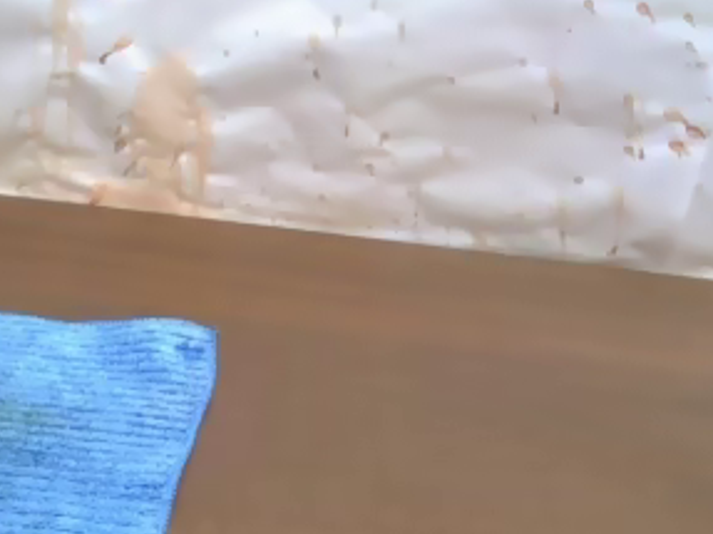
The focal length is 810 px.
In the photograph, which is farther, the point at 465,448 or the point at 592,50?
the point at 592,50

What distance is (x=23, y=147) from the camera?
59.8cm

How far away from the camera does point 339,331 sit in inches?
19.44

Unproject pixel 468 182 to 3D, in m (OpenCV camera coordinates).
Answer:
(0.081, -0.062, 0.622)

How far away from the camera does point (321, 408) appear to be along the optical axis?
42.1cm

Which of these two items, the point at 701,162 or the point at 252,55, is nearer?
the point at 252,55

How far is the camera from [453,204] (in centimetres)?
62.9

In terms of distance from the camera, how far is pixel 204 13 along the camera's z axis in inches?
22.43

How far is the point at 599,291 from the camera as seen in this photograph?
60.2 cm

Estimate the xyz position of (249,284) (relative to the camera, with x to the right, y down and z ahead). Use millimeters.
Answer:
(-72, 12, 530)

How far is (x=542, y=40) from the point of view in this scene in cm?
58.4

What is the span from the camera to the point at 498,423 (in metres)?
0.434

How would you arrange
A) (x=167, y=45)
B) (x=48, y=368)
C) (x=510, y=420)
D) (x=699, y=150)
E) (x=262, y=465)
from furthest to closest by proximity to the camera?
(x=699, y=150) → (x=167, y=45) → (x=510, y=420) → (x=48, y=368) → (x=262, y=465)

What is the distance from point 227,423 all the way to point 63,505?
97mm

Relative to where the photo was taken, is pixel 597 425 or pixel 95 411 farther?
pixel 597 425

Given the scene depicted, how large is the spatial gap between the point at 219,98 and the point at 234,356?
8.88 inches

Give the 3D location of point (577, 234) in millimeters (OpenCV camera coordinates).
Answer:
(164, -23, 640)

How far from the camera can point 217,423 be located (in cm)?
39.5

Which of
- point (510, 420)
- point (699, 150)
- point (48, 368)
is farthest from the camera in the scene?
point (699, 150)

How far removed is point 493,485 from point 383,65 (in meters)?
0.320

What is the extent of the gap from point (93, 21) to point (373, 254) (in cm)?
26.2

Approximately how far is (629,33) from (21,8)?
42.4 centimetres

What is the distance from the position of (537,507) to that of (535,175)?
30.4 centimetres
